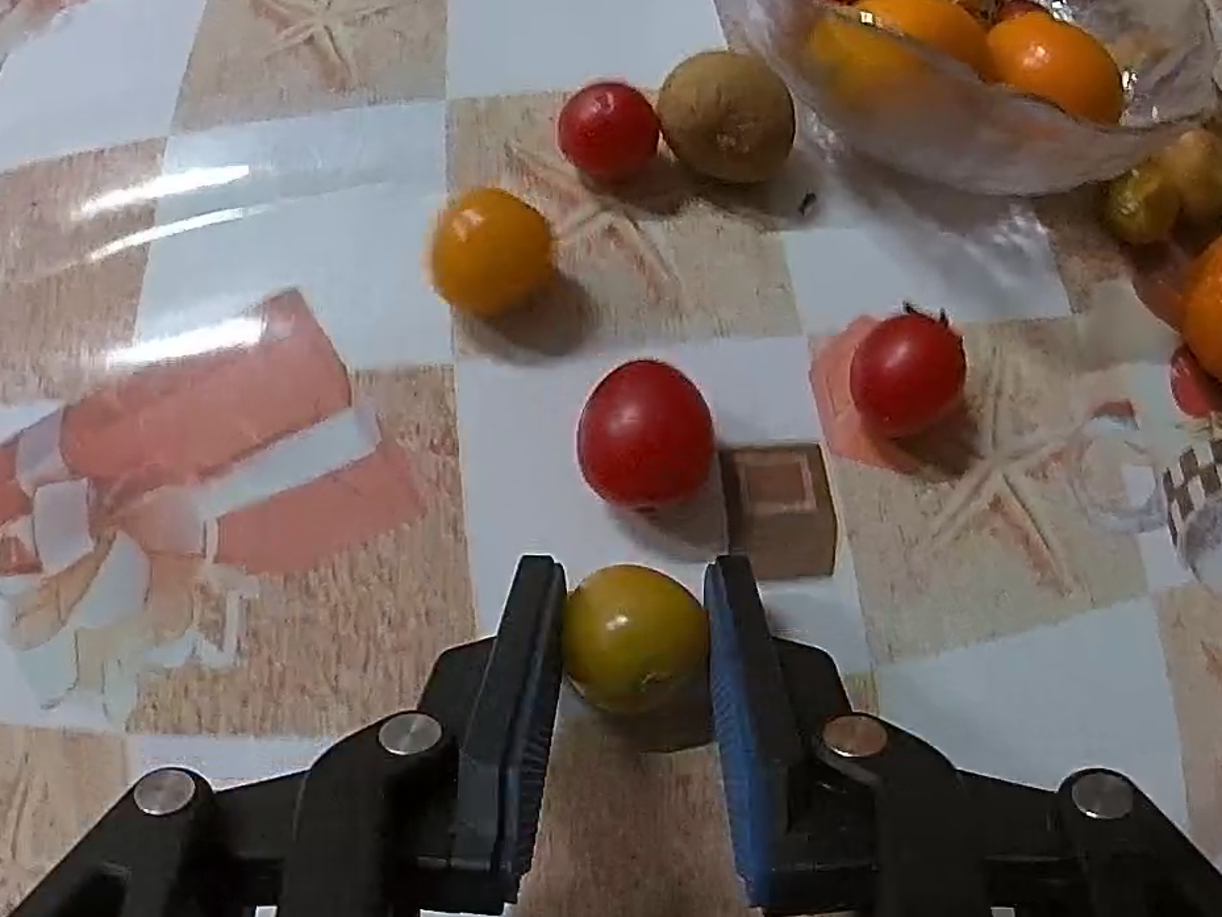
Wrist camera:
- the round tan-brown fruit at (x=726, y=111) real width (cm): 3
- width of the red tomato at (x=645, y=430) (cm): 2
